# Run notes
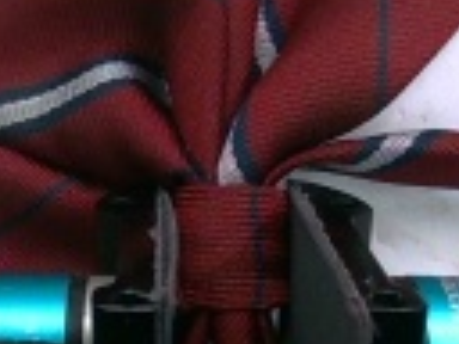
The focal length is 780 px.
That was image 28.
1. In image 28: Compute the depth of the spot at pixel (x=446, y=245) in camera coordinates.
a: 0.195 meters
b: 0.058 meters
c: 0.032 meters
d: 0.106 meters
d
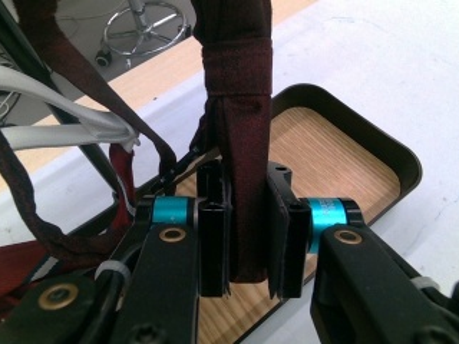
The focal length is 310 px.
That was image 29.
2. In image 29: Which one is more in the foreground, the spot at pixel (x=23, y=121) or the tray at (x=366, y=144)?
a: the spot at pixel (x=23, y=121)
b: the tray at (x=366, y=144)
b
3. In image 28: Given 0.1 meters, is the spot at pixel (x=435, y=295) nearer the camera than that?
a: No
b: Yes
b
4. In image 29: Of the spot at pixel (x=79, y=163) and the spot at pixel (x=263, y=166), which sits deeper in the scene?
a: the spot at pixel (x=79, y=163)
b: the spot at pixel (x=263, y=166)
a
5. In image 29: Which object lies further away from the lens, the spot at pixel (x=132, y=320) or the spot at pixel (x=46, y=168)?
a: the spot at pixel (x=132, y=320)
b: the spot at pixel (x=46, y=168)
b
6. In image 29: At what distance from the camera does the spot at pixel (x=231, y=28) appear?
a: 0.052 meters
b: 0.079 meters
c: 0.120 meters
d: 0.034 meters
b
